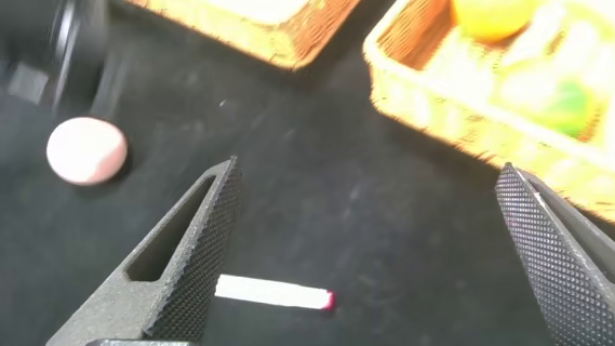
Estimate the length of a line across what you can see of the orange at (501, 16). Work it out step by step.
True size ≈ 6.8 cm
Opposite edges: (453, 16), (532, 16)
Apparent size = 532 - 453 = 79 px
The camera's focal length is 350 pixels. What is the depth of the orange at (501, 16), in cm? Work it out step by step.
Depth = focal length · true size / apparent size = 350 · 6.8 / 79 = 30.1 cm
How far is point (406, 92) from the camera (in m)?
0.298
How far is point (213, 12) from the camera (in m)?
0.375
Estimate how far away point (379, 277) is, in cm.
28.6
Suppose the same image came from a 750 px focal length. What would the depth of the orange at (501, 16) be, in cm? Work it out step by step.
Depth = focal length · true size / apparent size = 750 · 6.8 / 79 = 64.6 cm
